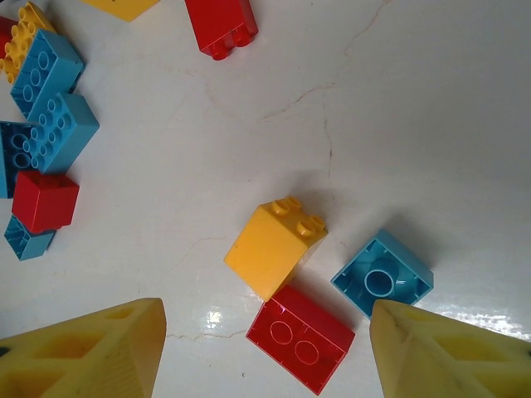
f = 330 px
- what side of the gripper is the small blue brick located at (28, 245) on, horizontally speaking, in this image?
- Left.
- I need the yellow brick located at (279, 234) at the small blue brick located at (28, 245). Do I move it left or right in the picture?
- Left.
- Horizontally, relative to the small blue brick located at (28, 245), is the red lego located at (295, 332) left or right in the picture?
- Right.
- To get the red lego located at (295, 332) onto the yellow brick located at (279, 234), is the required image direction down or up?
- Up.
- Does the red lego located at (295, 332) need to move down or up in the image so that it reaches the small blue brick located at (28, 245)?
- Up.
